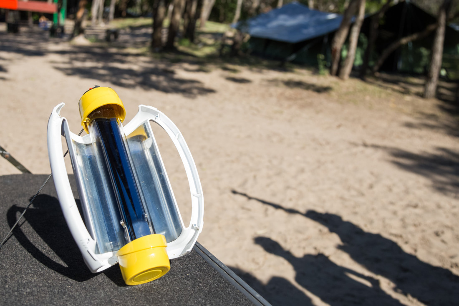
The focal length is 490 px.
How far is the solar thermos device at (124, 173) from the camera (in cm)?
92.0
